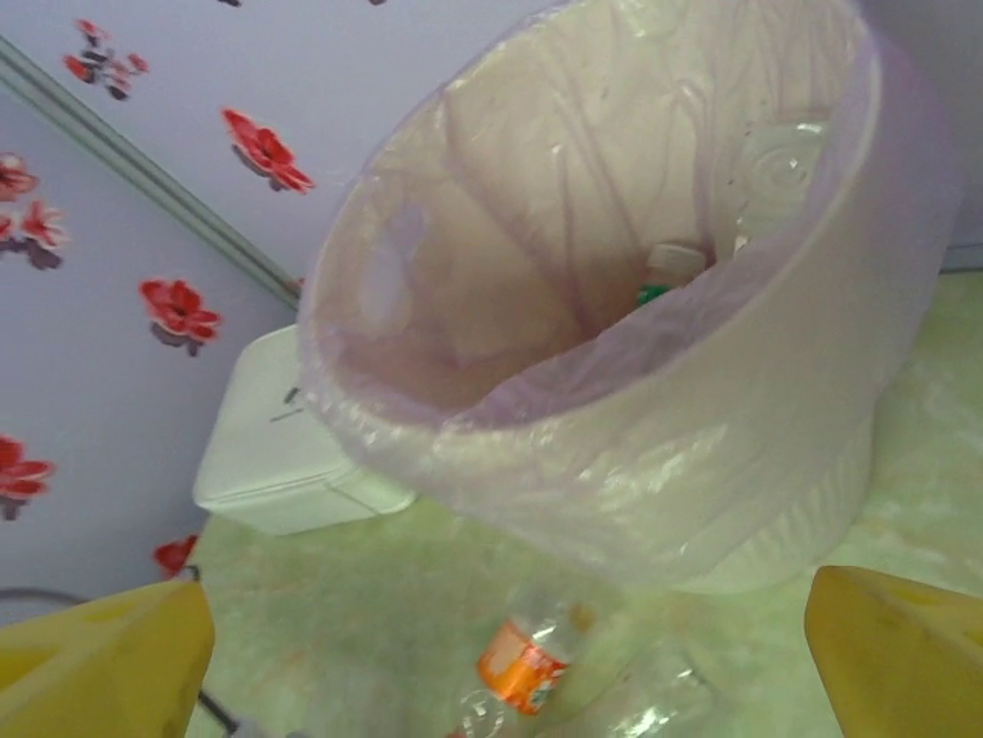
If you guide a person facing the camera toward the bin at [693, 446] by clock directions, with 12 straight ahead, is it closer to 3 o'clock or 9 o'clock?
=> 9 o'clock
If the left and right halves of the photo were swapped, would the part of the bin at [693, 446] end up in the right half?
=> no
